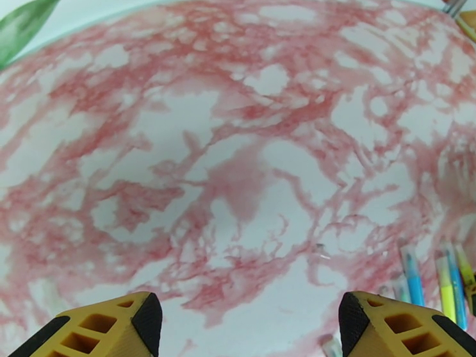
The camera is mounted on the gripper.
**Question:** Would the yellow pen at (442, 262) mostly fit inside a crop of the image's right half?
**Answer:** Yes

**Question:** In the camera's view, which direction should the gripper travel to get farther from the yellow pen at (442, 262), left or right?
**Answer:** Left

**Question:** Where would you grab the blue pen at (410, 263), its right or left side, to pull it out toward the nearest side edge of the image?
**Answer:** Right

**Question:** Compared with the right side of the image, does the left side show more or less of the blue pen at (410, 263)?
**Answer:** Less

